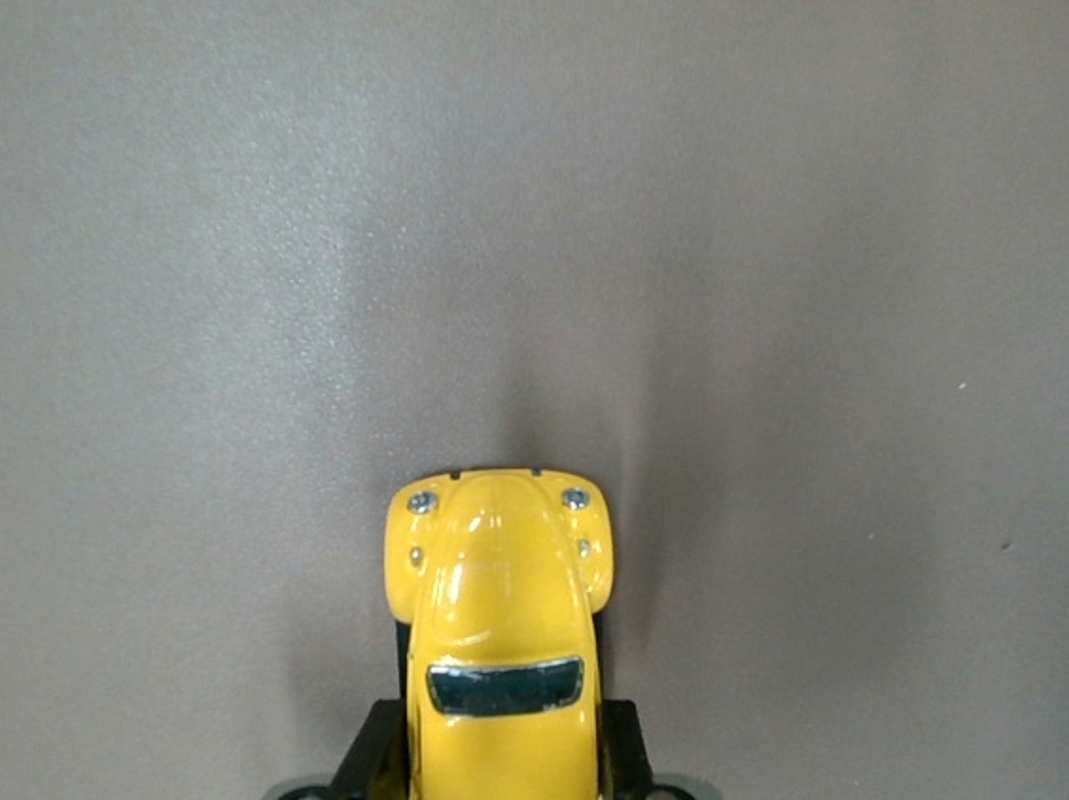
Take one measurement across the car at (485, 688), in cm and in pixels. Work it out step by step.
True size ≈ 3.6 cm
Endpoints: (403, 688), (598, 688)
Size in the image = 598 − 403 = 195 px
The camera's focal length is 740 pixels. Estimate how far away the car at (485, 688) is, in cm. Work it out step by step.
Depth = focal length × true size ÷ size in the image = 740 × 3.6 ÷ 195 = 13.7 cm
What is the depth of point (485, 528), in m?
0.135
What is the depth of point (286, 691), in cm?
16.4
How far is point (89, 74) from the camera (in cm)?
14.5
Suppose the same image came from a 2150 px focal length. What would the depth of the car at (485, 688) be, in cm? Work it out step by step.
Depth = focal length × true size ÷ size in the image = 2150 × 3.6 ÷ 195 = 39.7 cm
